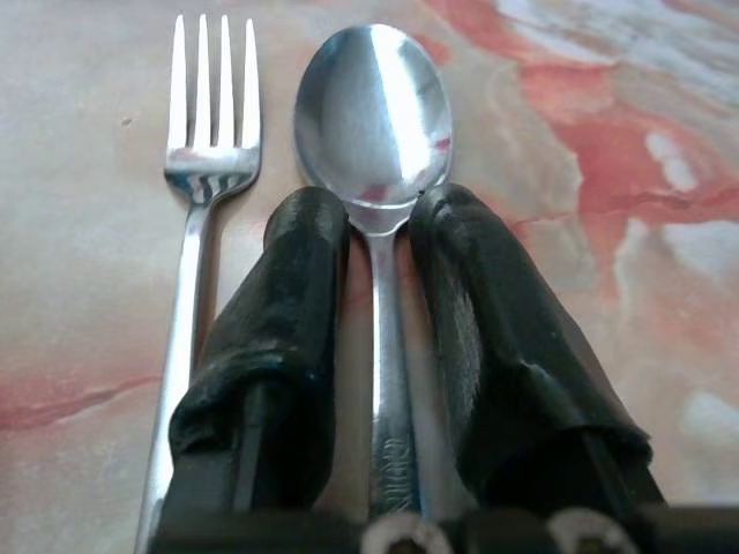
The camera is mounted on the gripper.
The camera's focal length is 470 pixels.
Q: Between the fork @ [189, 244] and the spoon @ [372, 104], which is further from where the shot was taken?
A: spoon
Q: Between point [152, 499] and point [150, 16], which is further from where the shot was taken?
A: point [150, 16]
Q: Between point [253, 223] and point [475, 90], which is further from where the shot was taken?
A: point [475, 90]
